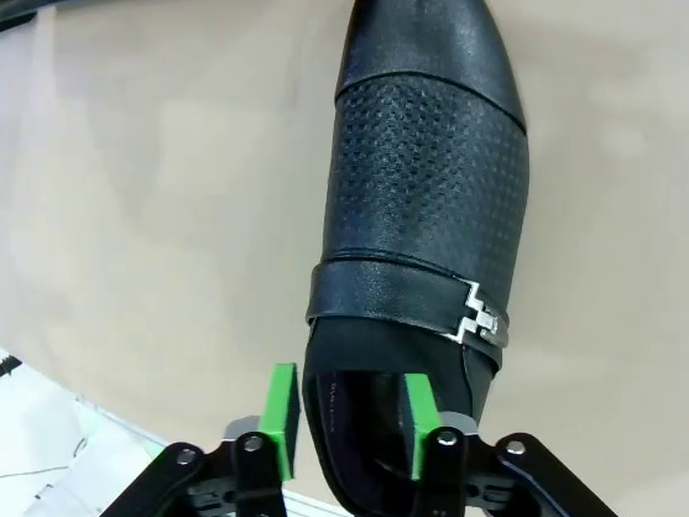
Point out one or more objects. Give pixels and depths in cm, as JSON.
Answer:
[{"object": "silver buckle", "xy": [479, 316], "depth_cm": 16.2}]

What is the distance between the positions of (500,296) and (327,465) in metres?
0.10

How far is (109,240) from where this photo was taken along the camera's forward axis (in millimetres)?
312

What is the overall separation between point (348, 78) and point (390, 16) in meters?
0.03

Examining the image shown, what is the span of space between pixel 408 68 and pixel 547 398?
0.20 meters

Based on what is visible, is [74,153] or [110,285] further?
[110,285]

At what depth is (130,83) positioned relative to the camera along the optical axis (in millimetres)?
260

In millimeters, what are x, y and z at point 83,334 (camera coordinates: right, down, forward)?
(-245, 71, 367)

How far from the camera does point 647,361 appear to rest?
0.691ft

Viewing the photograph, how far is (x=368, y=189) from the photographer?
16.9cm

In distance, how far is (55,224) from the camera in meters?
0.33

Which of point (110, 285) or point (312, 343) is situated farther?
point (110, 285)

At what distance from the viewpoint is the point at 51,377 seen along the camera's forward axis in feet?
1.39

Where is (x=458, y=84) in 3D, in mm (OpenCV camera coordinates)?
(44, -68, 163)

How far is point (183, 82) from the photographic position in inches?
9.73

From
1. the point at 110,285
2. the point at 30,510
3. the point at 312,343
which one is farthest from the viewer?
the point at 30,510

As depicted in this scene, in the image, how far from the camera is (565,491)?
0.280 feet

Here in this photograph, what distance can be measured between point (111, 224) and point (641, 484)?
0.43 metres
